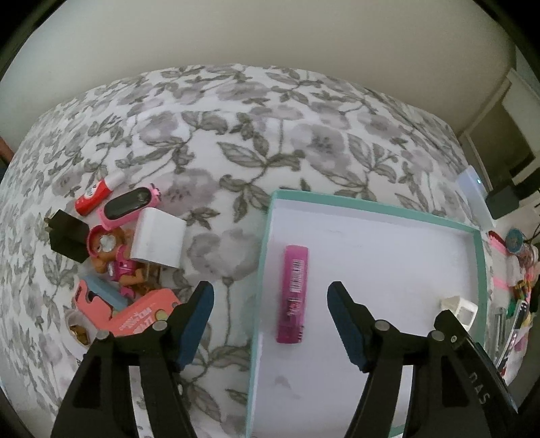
**So in this shot, is the coral-coloured case @ [141, 313] right or left of the pink tube @ [292, 294]?**
left

**which way does the pink tube @ [292, 294] need to move to get to the white charger block @ [158, 243]? left or right?**
left

**Is the pink tube @ [292, 294] too wide for the robot's fingers, which open to 0.008 m?**
yes

**What camera-frame translation would place the red tube @ [92, 199] exactly where the white charger block @ [158, 243] is (left/right, up/down, forward/back)? (Unit: metres)**
right: 0.116, down: 0.046, back: 0.025

**Picture-wise, does getting the pink tube @ [292, 294] to the red tube @ [92, 199] require moving it down or up?**
up

